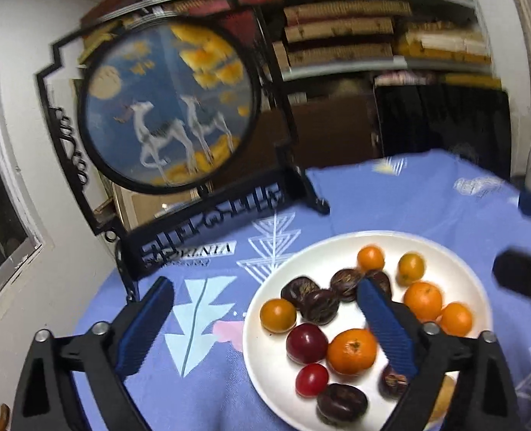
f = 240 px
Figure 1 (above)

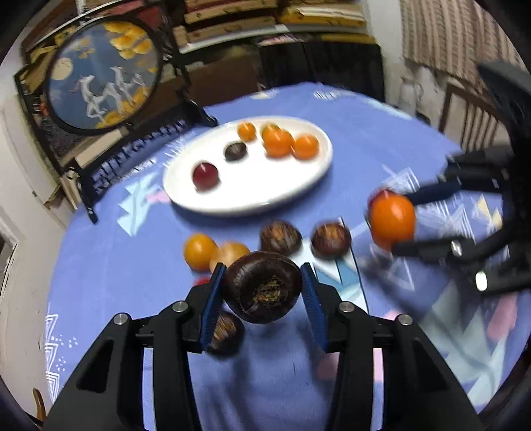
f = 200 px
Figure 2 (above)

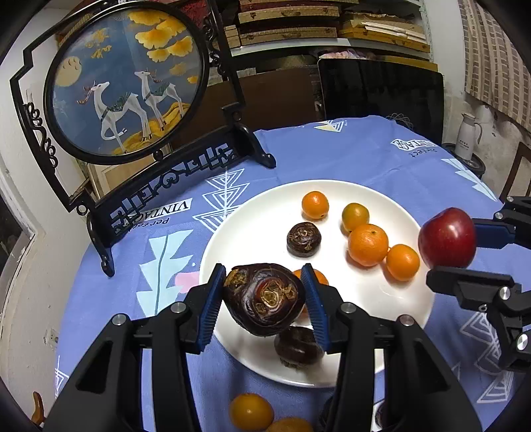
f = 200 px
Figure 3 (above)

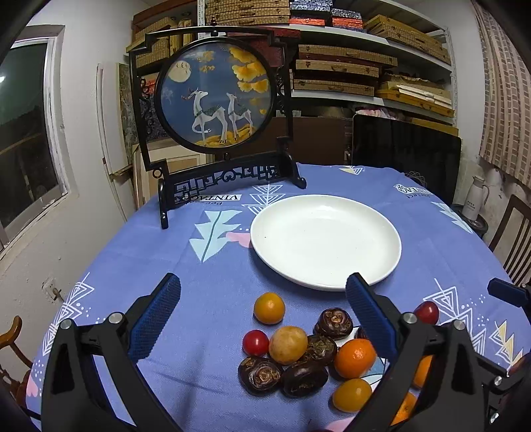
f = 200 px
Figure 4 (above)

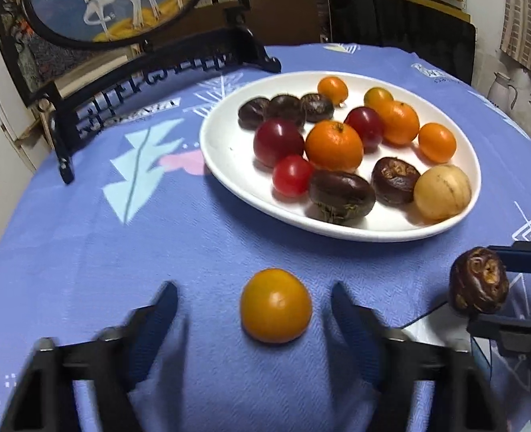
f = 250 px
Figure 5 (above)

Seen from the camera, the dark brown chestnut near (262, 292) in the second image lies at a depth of 103 mm.
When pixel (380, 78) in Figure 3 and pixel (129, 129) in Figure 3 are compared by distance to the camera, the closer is pixel (129, 129) in Figure 3.
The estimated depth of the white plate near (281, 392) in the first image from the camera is 159 mm.
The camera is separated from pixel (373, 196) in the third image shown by 246 mm.
